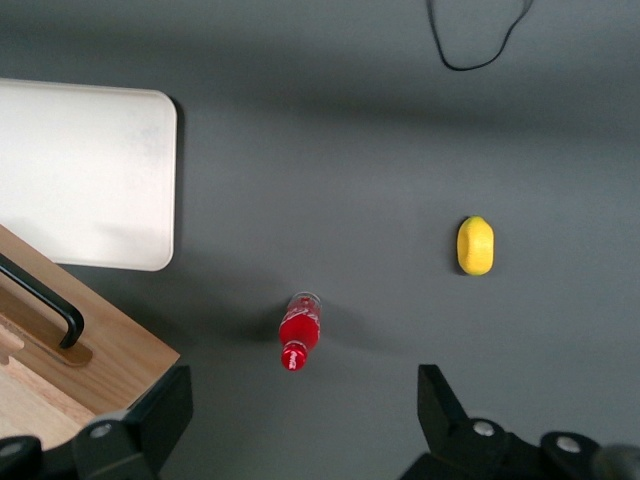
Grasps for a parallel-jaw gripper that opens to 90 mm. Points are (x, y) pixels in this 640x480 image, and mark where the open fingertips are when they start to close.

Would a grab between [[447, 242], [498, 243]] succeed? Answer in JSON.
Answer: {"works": true}

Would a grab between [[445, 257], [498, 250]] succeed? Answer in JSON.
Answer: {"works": true}

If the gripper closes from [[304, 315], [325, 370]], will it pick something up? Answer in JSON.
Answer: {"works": false, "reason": "slips"}

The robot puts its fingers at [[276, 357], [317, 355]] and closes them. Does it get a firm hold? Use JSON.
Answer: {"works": true}

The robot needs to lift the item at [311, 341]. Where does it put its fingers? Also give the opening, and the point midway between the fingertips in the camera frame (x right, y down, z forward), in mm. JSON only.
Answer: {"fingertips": [[273, 336], [320, 357]], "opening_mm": 60, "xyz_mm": [-32, 124, 451]}

